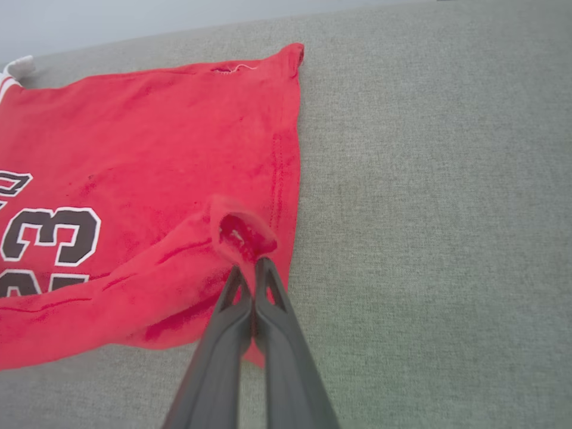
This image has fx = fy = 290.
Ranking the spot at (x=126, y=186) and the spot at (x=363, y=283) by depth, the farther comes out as the spot at (x=126, y=186).
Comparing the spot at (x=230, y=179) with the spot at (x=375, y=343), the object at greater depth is the spot at (x=230, y=179).
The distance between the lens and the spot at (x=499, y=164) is 0.212 metres.
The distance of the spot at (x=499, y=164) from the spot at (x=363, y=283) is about 0.125 metres.
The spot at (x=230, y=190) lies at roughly 0.204 metres from the camera.
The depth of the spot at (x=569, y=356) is 0.160 metres.
